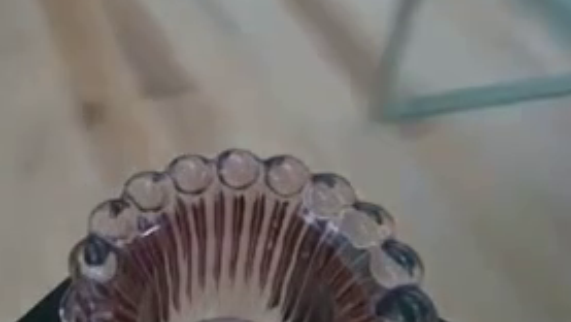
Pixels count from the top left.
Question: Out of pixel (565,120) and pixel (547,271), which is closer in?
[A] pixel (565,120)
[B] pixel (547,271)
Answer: B

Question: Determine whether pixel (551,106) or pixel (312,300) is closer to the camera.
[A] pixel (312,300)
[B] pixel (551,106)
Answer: A

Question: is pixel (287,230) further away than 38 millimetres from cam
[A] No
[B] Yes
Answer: B

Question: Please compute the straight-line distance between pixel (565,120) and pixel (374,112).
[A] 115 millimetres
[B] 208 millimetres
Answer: A

